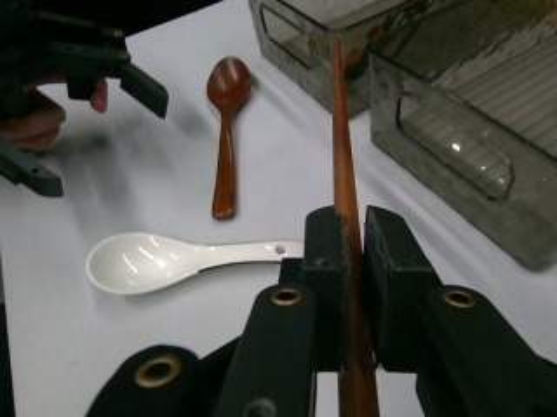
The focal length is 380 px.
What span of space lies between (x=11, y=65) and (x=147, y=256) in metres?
0.147

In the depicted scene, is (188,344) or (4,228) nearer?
(188,344)

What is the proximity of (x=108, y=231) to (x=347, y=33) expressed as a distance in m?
0.216

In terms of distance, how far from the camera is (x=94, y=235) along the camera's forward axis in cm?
28.2

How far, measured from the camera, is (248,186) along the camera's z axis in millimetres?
281

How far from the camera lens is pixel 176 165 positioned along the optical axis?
0.312 metres

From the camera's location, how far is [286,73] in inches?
14.02

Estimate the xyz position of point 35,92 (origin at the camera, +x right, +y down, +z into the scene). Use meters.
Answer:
(-0.186, -0.089, 0.307)

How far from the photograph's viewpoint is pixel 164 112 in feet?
0.961

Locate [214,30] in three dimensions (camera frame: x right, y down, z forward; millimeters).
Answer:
(-74, -210, 452)

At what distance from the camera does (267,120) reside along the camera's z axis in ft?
1.068

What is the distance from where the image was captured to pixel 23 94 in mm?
274

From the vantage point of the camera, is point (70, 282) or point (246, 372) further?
point (70, 282)

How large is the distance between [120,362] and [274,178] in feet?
0.496

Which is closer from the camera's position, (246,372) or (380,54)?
(246,372)

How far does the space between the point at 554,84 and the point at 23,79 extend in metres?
0.386

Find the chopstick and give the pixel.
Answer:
(342,131)

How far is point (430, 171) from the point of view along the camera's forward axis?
0.754 feet
